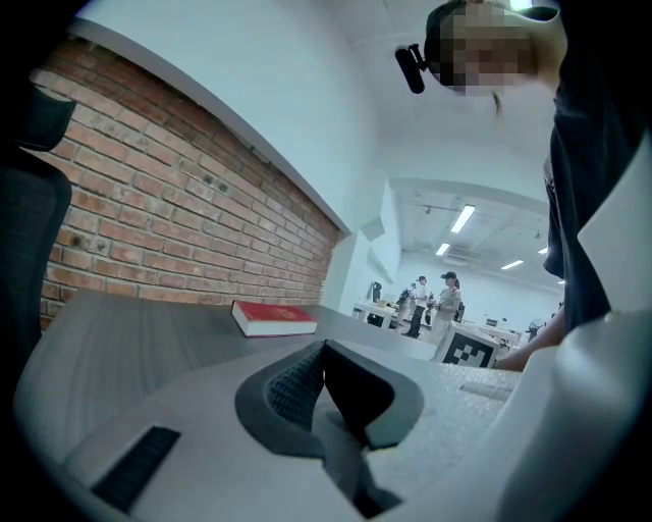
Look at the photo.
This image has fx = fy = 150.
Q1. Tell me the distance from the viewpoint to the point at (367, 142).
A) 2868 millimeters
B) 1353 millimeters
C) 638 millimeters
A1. B

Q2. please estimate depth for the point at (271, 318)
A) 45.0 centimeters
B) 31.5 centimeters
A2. A

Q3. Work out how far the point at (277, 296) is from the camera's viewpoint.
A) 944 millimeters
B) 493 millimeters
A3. A

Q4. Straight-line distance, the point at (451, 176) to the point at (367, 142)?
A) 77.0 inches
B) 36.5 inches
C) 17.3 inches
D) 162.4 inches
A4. B

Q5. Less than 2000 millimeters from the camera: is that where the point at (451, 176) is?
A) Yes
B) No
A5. A

